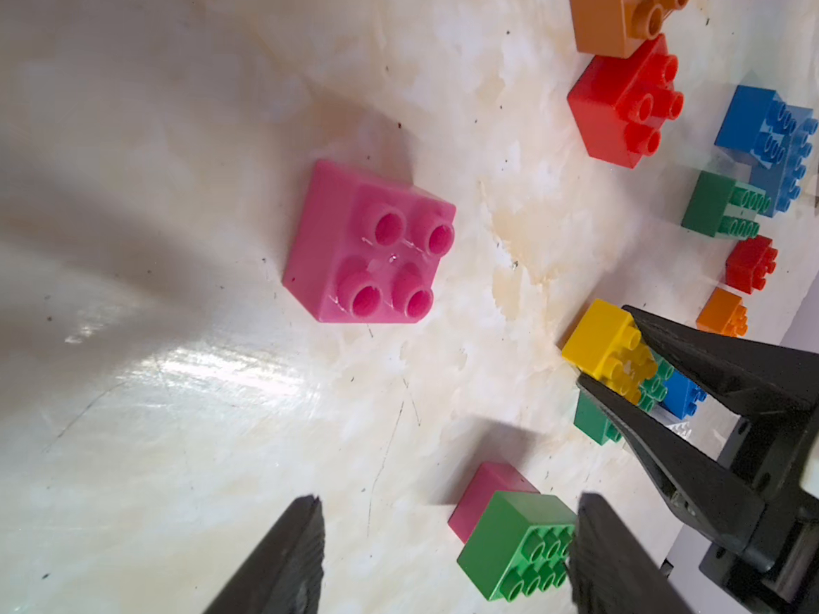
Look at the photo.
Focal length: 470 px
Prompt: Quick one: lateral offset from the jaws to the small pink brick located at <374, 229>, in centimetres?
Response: Just about 1.4 centimetres left.

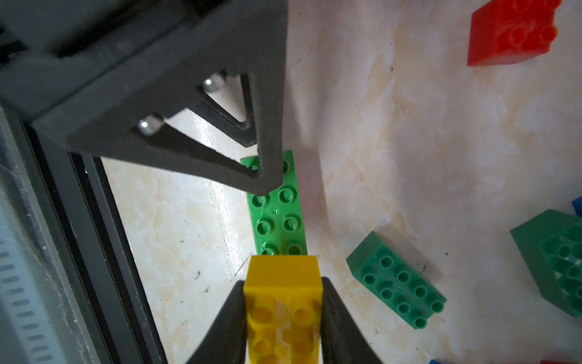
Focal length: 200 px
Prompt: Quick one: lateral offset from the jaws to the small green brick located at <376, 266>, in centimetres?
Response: Just about 6.5 centimetres right.

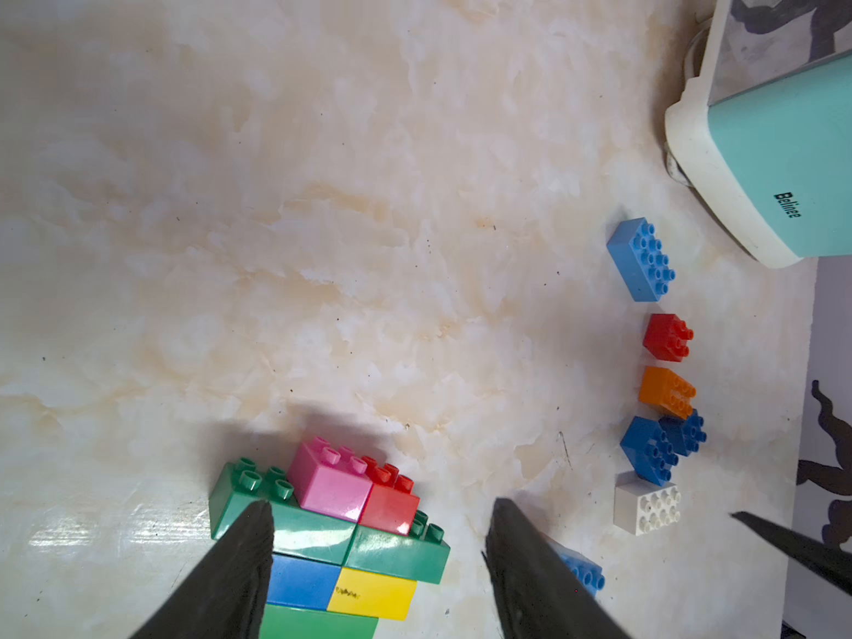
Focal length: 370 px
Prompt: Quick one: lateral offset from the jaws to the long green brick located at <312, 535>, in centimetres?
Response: Just about 2.9 centimetres left.

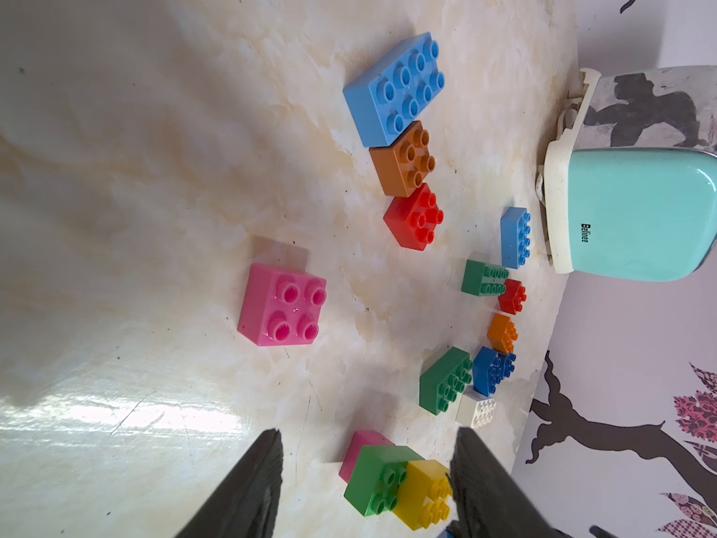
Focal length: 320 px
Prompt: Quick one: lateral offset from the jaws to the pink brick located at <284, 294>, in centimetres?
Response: Just about 3.3 centimetres left.

